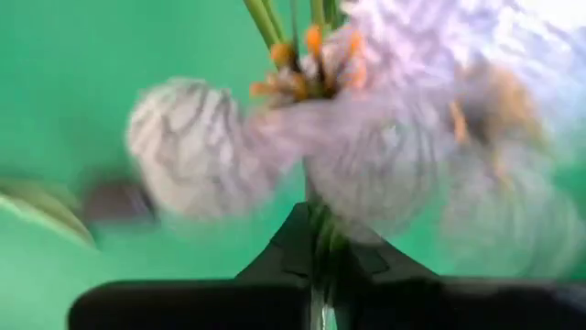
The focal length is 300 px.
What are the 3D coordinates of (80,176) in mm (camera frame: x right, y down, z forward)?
(-154, 10, 215)

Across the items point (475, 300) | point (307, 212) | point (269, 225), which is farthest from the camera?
point (269, 225)

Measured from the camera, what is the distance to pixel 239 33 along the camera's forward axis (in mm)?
202

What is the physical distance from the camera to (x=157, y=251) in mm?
212

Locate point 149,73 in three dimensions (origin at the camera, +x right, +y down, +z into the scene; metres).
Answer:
(-0.100, -0.063, 0.208)

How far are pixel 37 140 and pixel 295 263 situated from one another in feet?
0.81

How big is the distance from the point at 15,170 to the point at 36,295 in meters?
0.09

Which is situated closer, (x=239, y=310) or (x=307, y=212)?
(x=239, y=310)

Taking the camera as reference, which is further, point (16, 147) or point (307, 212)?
point (16, 147)

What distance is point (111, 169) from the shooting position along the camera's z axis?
21.3 centimetres

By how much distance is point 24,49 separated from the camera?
21.4cm

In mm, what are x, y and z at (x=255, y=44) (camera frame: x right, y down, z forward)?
(-24, -81, 201)

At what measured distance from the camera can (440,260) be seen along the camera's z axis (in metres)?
0.19

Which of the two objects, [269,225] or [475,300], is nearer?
[475,300]

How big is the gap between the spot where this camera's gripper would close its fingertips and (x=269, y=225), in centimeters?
10.2

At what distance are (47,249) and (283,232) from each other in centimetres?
23.3

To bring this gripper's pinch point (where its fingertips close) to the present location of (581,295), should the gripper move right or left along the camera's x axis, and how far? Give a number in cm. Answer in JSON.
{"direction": "right", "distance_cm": 2.2}

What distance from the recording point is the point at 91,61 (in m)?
0.21

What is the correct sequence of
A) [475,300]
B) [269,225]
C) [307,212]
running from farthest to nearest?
[269,225], [307,212], [475,300]

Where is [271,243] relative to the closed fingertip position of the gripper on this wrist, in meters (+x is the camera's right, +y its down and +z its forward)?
(-0.015, 0.001, -0.039)

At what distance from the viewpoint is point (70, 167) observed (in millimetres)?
215

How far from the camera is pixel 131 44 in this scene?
8.18 inches

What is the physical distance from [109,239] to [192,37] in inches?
6.19

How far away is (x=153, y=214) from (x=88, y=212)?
0.163ft

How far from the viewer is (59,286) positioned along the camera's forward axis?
0.22 meters

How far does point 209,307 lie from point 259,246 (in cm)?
17.8

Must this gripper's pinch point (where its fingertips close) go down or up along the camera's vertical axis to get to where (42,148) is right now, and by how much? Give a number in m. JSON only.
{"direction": "up", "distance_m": 0.029}
